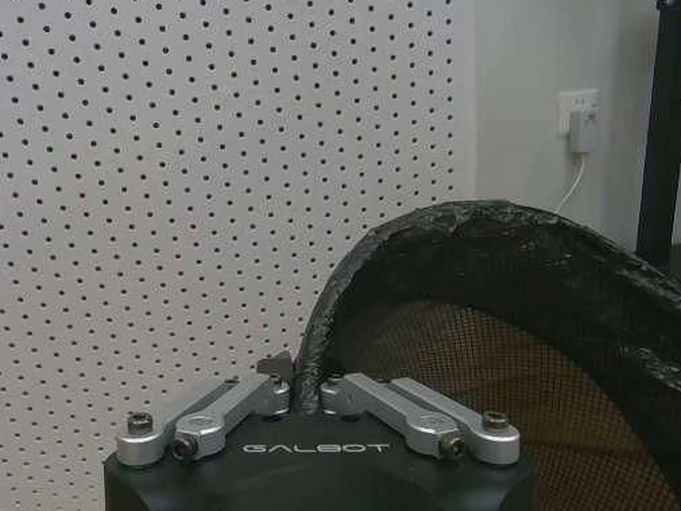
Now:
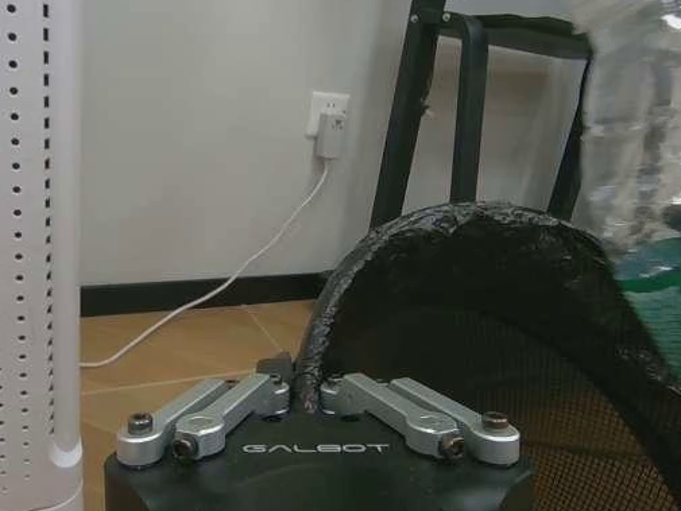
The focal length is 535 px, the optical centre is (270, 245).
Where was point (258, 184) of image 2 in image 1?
[516, 189]
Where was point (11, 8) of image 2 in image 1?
[445, 99]
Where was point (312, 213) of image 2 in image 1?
[571, 208]
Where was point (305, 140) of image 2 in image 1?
[557, 141]
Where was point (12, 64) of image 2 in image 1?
[445, 135]
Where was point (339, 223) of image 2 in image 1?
[600, 213]
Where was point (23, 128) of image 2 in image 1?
[453, 178]
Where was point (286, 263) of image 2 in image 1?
hidden
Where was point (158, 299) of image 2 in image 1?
hidden
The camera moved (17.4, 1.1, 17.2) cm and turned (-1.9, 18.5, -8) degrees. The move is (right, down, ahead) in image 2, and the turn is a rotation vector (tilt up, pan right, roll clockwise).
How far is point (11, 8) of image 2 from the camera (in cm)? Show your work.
In image 1: (445, 99)
Lens distortion: small
Without the rotation = (445, 99) rotated by (1.9, -18.5, 8) degrees = (286, 101)
Disparity in x = 286 − 11 = 275 px
Pixels from centre = 286 − 270 = 16 px
Depth = (focal length × move right − pixels from centre × move ahead) ÷ disparity = (535 × 17.4 − 16 × 17.2) ÷ 275 = (9309 − 275.2) ÷ 275 = 9033.8 ÷ 275 = 32.9 cm
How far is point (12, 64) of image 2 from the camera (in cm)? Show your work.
In image 1: (445, 135)
Lens distortion: small
Without the rotation = (445, 135) rotated by (1.9, -18.5, 8) degrees = (281, 135)
Disparity in x = 281 − 12 = 269 px
Pixels from centre = 281 − 270 = 11 px
Depth = (focal length × move right − pixels from centre × move ahead) ÷ disparity = (535 × 17.4 − 11 × 17.2) ÷ 269 = (9309 − 189.2) ÷ 269 = 9119.8 ÷ 269 = 33.9 cm
